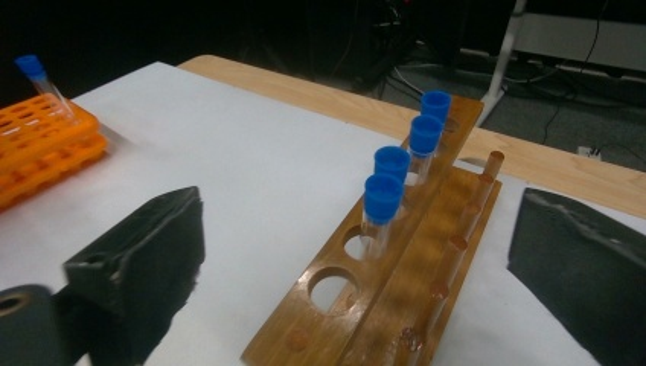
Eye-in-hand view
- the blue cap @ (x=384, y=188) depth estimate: 144 millimeters
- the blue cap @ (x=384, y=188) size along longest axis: 21 millimeters
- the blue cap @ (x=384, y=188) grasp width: 14 millimeters
